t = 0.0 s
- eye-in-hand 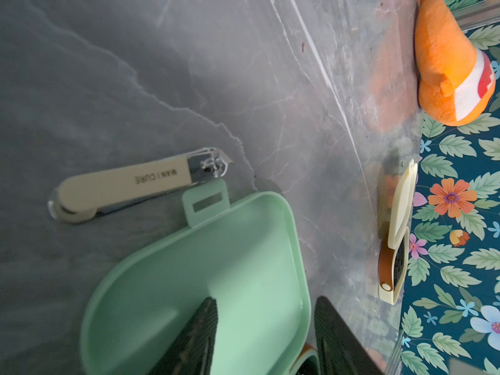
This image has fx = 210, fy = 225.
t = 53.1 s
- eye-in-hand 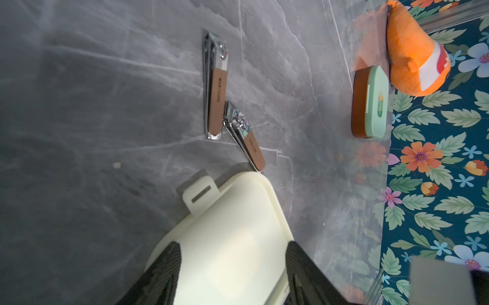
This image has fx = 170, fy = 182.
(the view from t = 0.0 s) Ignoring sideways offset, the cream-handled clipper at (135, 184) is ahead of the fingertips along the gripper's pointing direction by 0.2 in.
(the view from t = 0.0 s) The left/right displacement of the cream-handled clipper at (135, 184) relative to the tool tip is 1.9 in to the left.
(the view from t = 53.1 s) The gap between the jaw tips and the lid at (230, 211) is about 1.2 in.
